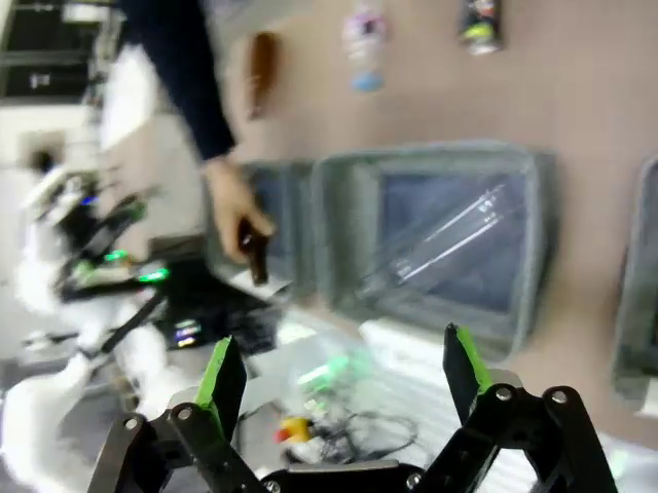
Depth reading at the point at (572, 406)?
The estimated depth of the point at (572, 406) from the camera is 9.3 centimeters.
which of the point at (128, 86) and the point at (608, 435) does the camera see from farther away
From the camera's viewpoint, the farther of the point at (128, 86) and the point at (608, 435) is the point at (128, 86).
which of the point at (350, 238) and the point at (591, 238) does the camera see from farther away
In this photo, of the point at (350, 238) and the point at (591, 238), the more distant one is the point at (350, 238).
